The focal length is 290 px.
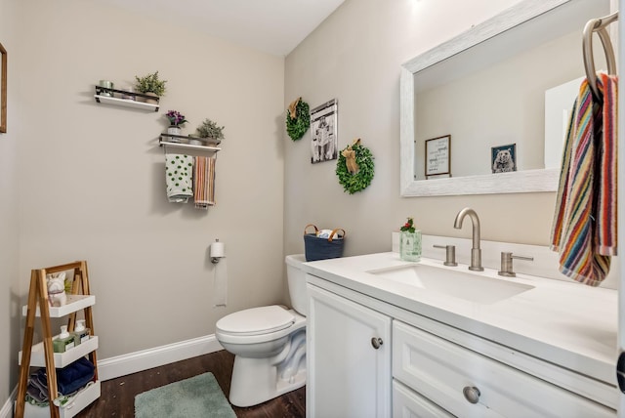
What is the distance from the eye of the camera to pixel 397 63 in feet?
4.95

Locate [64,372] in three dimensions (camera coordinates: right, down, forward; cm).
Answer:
(-132, 88, 155)

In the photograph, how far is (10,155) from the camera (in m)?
1.54

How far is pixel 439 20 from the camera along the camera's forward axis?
1.31m

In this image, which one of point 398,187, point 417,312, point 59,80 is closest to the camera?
point 417,312

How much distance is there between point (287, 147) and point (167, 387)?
193 centimetres

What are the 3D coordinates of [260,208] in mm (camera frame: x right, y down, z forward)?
(-452, -4, 2508)

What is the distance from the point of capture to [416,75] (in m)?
1.42

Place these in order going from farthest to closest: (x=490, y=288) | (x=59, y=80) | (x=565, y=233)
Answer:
(x=59, y=80)
(x=490, y=288)
(x=565, y=233)

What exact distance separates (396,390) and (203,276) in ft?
5.97

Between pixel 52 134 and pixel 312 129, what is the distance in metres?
1.65

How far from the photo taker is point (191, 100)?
2.19m

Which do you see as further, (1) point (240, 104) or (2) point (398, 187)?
(1) point (240, 104)

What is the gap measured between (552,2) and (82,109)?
2428 mm

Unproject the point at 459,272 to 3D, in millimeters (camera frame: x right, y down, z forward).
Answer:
(540, 235, 1065)

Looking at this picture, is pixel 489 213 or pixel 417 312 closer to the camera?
pixel 417 312

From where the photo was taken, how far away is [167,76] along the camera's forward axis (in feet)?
6.89

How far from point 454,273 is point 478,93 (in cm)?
74

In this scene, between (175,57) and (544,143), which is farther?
(175,57)

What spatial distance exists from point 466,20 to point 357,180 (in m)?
0.87

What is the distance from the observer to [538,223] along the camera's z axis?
100 cm

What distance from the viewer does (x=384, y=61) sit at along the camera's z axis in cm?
159

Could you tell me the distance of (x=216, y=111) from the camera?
7.52 ft
